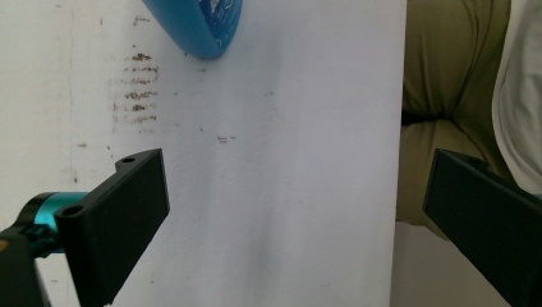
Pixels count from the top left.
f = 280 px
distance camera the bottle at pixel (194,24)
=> 17.6 cm
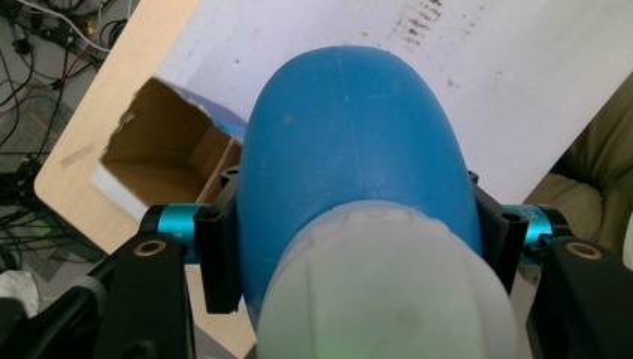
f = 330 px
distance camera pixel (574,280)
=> 6.8 cm
